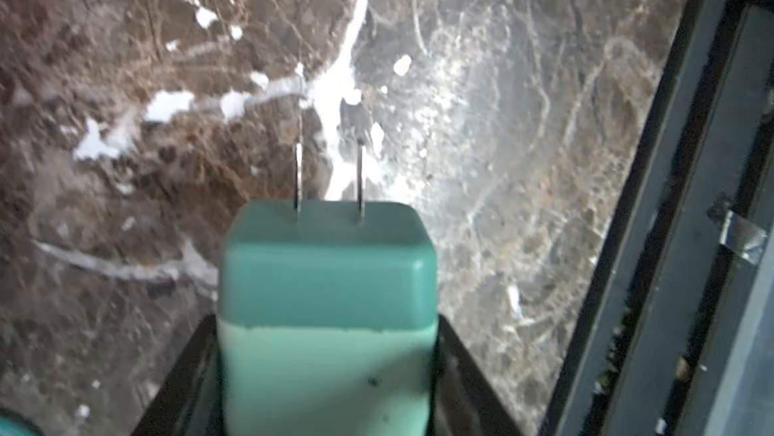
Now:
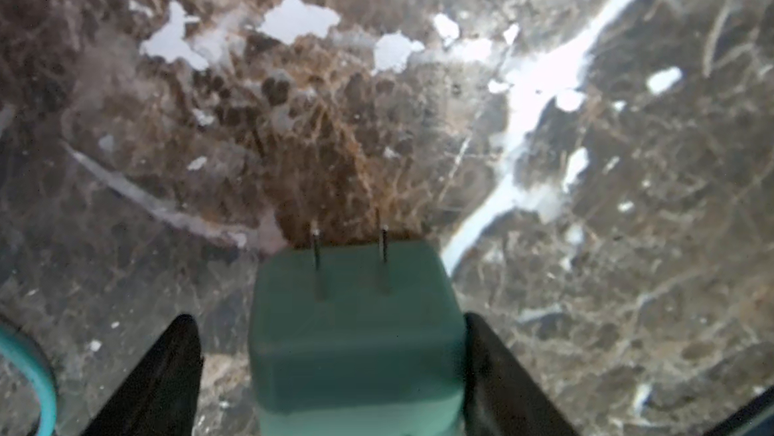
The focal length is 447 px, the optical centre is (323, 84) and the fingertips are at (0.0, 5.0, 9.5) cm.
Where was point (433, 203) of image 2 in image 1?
[297, 194]
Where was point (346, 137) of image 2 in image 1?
[223, 169]
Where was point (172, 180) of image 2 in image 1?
[114, 242]
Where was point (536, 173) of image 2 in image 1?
[354, 151]
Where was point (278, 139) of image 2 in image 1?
[179, 187]
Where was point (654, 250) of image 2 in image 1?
[458, 177]
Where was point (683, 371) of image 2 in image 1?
[531, 264]
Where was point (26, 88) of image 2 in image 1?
[2, 209]
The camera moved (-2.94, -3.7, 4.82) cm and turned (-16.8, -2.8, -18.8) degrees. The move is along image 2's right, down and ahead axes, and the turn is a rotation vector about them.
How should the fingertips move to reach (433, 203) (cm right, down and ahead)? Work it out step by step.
In image 1: (297, 194)
Lens distortion: small
Corrected for the turn = (297, 194) rotated by (16.8, 2.8, 18.8) degrees = (307, 53)
Shift in y = 53 - 203 = -150 px
Pixels from centre = 53 - 84 = -31 px
Depth = (focal length · move down - pixels from centre · move ahead) / shift = (447 · (-3.7) - (-31) · 4.82) / (-150) = (-1653.9 - (-149.42)) / (-150) = -1504.48 / (-150) = 10.0 cm
Right of the camera ≈ 2.4 cm
Down from the camera ≈ 2.5 cm
From the fingertips = (right, down, depth) - fingertips = (2.4, 2.5, 10.0) - (0.0, 5.0, 9.5) = (2.4, -2.5, 0.5) cm
Would closing now pinch that exact spot? no
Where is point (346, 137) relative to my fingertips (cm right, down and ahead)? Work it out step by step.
In image 1: (223, 169)
Lens distortion: small
Corrected for the turn = (223, 169) rotated by (16.8, 2.8, 18.8) degrees = (245, 6)
Shift in y = 6 - 137 = -131 px
Pixels from centre = 6 - 84 = -78 px
Depth = (focal length · move down - pixels from centre · move ahead) / shift = (447 · (-3.7) - (-78) · 4.82) / (-131) = (-1653.9 - (-375.96)) / (-131) = -1277.94 / (-131) = 9.8 cm
Right of the camera = (x - centre x) · depth / focal length = (346 - 323) · 9.8 / 447 = 0.5 cm
Down from the camera = (y - centre y) · depth / focal length = (137 - 84) · 9.8 / 447 = 1.2 cm
From the fingertips = (right, down, depth) - fingertips = (0.5, 1.2, 9.8) - (0.0, 5.0, 9.5) = (0.5, -3.8, 0.3) cm
Would closing now pinch that exact spot? no
